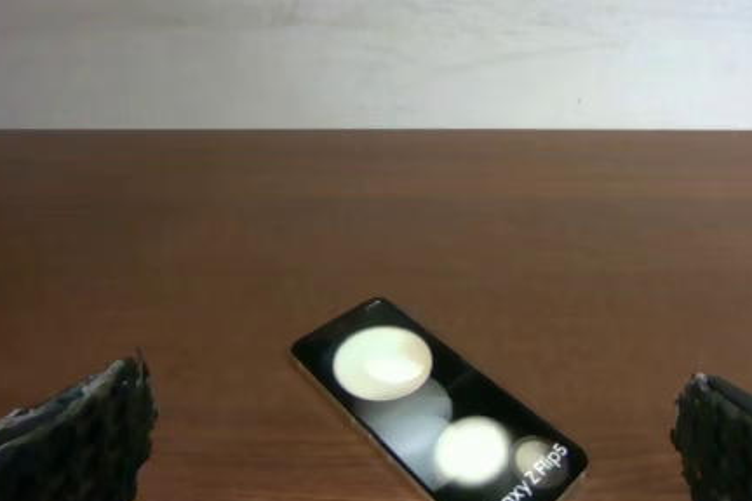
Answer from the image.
Measured at the fingertips, my distance to the phone near (488, 460) is 201mm.
